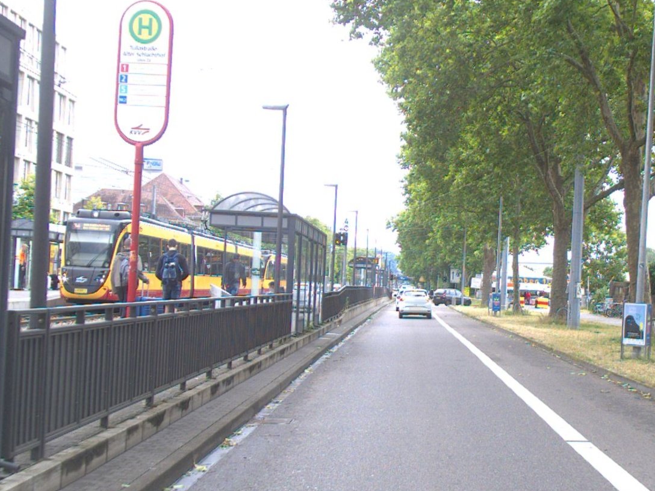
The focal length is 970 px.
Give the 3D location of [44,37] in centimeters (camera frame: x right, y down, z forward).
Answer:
(-195, -137, 704)

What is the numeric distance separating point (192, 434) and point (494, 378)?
876cm

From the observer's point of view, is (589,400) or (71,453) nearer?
(71,453)

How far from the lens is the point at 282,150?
20.1 meters

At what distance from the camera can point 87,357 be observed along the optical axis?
24.2ft

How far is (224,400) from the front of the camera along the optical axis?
12072 millimetres

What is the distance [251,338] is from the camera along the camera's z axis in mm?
15270

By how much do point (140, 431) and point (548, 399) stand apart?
7169mm

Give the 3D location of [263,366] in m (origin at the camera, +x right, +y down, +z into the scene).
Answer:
(-1.01, 1.85, 15.68)

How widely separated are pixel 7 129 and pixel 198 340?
5.73 metres

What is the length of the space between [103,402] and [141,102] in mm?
3236

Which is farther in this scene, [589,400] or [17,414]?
[589,400]

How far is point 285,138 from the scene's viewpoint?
20130 millimetres

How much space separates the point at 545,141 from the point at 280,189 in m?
23.9

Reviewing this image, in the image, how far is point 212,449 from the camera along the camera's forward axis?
354 inches

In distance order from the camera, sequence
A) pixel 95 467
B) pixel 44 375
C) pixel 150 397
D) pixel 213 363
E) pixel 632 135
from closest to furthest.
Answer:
pixel 44 375, pixel 95 467, pixel 150 397, pixel 213 363, pixel 632 135

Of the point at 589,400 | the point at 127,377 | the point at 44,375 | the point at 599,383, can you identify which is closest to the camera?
the point at 44,375

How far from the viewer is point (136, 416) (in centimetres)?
893

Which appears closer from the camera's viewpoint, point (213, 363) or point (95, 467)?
point (95, 467)

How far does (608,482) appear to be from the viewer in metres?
7.67

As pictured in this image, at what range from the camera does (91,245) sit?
36713 millimetres

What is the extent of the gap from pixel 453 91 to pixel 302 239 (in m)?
8.48

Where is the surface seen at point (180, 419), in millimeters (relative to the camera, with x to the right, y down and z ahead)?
(-1471, 1674, 9957)
